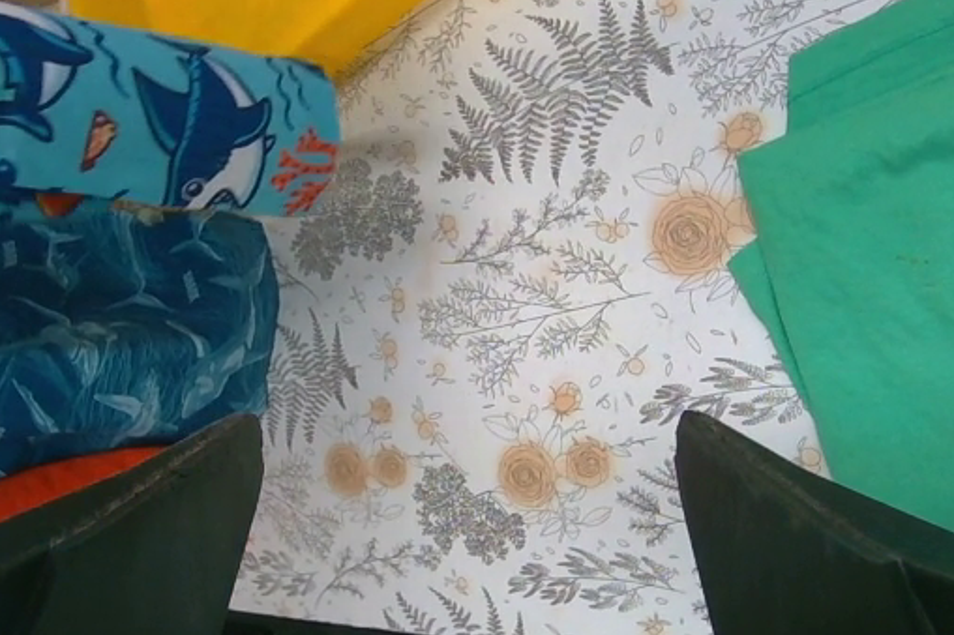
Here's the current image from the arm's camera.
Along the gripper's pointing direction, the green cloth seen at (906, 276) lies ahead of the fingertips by 0.14 m.
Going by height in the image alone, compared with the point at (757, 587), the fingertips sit higher.
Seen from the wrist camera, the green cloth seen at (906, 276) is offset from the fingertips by 0.19 m to the right.
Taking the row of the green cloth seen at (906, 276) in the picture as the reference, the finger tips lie below it.
